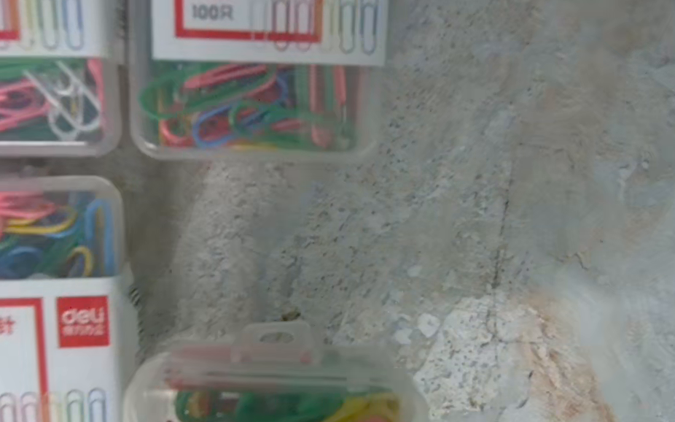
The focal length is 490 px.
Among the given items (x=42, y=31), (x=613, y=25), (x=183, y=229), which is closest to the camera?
(x=42, y=31)

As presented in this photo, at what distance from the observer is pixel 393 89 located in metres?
0.131

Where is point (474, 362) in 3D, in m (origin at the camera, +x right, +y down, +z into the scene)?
(0.038, 0.040, 0.145)

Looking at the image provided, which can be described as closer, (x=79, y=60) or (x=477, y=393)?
(x=79, y=60)

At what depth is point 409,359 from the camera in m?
0.139

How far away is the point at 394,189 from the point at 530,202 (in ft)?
0.128

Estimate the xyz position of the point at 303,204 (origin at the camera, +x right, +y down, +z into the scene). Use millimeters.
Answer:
(-9, -1, 127)

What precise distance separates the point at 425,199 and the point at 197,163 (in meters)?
0.060

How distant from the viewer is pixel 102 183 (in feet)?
0.314

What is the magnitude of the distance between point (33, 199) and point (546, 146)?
0.420 ft

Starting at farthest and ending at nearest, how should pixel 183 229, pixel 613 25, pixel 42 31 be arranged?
1. pixel 613 25
2. pixel 183 229
3. pixel 42 31

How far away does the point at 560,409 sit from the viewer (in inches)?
6.09

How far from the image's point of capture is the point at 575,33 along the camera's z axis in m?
0.143

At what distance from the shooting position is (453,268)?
0.140 metres

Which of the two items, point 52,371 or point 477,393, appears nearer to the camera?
point 52,371

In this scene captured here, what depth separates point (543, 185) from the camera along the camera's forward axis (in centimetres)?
14.5

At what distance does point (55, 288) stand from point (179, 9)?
0.055m

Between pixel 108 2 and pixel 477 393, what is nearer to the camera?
pixel 108 2

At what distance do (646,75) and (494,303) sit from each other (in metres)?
0.070

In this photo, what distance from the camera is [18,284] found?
0.286 ft

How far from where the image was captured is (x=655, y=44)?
0.490ft

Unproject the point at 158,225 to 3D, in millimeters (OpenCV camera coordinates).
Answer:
(-45, 3, 117)
